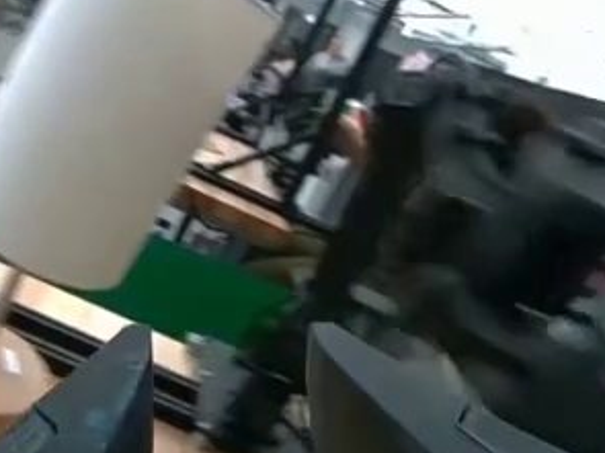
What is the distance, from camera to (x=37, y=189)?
44.8 centimetres

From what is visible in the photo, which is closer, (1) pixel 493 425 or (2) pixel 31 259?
(1) pixel 493 425

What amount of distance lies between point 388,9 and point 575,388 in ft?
4.989

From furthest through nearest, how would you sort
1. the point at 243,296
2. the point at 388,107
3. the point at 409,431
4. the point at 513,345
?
the point at 243,296 → the point at 388,107 → the point at 513,345 → the point at 409,431

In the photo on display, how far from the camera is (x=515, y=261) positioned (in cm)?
36.9

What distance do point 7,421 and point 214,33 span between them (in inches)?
13.91

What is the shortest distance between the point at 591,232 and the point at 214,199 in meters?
1.342

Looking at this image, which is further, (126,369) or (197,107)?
(197,107)

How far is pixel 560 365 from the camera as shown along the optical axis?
334 mm

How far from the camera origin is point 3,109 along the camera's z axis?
0.452m

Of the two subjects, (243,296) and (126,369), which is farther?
(243,296)

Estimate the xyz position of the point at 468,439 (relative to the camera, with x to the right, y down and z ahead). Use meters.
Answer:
(0.016, 0.022, 0.072)

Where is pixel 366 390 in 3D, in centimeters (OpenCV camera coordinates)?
(0.7, 2.0, 8.3)

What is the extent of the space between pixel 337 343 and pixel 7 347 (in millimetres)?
570

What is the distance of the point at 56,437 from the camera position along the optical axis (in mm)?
64

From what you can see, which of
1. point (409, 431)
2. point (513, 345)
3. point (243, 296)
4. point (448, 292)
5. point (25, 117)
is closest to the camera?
point (409, 431)

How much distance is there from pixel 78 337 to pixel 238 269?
96.9cm

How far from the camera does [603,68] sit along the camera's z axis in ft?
15.899

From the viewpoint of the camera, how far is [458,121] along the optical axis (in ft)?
1.857

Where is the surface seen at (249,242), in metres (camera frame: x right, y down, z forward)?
(-0.141, 0.042, 1.703)

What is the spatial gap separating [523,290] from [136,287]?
133.7 centimetres

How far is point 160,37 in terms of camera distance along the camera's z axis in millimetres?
431

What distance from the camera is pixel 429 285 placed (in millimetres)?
395
